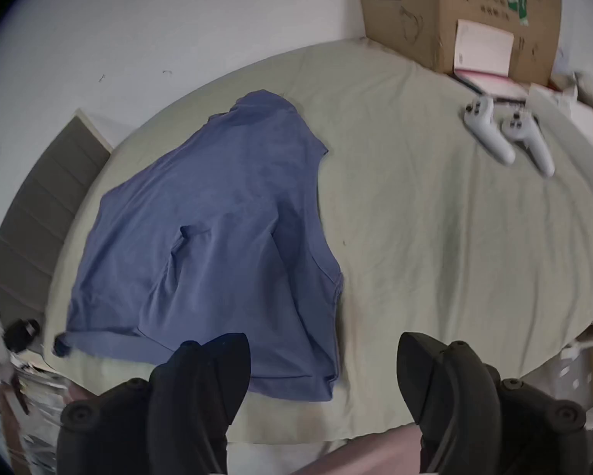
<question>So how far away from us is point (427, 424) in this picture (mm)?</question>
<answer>Point (427, 424) sits about 54 mm away.</answer>
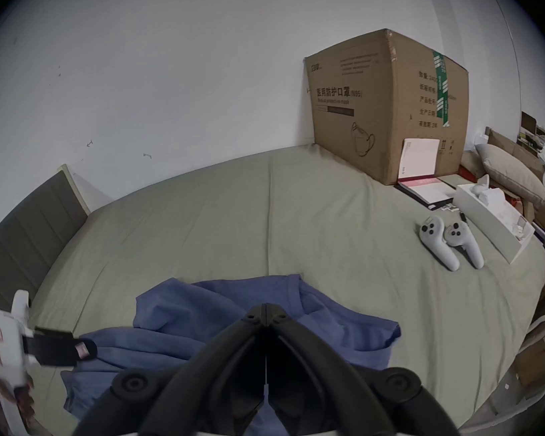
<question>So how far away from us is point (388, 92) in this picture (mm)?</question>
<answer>Point (388, 92) sits about 402 mm away.</answer>
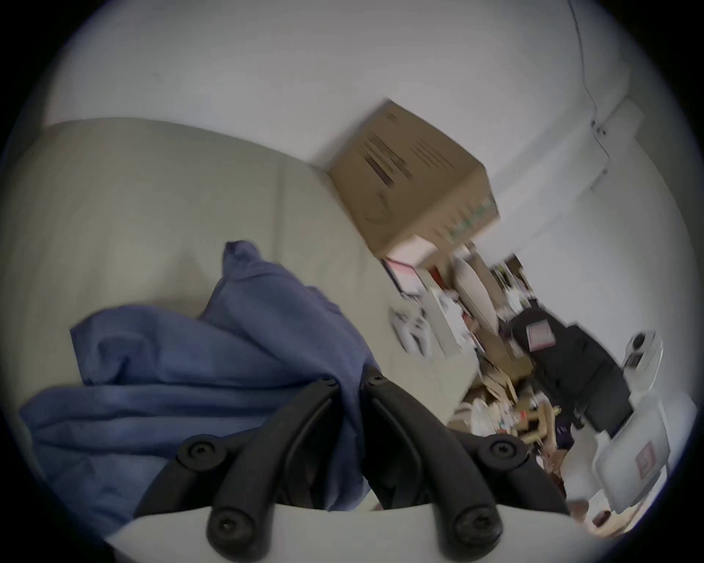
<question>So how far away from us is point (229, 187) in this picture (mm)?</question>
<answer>Point (229, 187) sits about 445 mm away.</answer>
